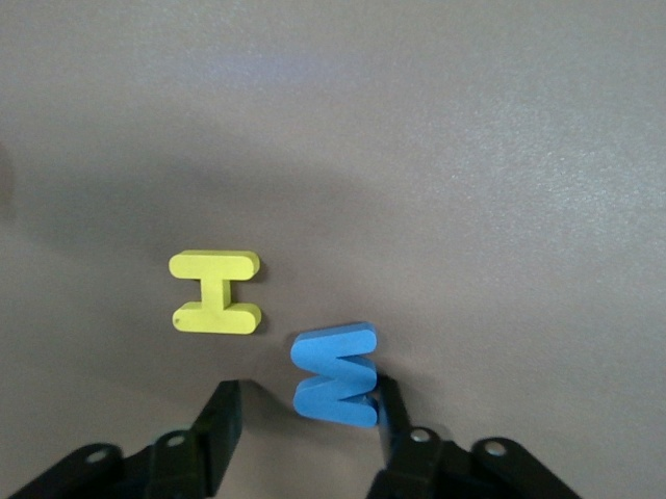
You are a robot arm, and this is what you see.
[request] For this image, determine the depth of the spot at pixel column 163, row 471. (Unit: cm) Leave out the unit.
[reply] 9.8
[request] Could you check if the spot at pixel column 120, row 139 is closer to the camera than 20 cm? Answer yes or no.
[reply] yes
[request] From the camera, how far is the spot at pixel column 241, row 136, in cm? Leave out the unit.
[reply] 14.4
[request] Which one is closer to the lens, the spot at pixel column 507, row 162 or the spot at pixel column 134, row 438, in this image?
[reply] spot at pixel column 507, row 162
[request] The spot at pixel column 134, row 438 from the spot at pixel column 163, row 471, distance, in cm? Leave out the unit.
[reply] 8.4
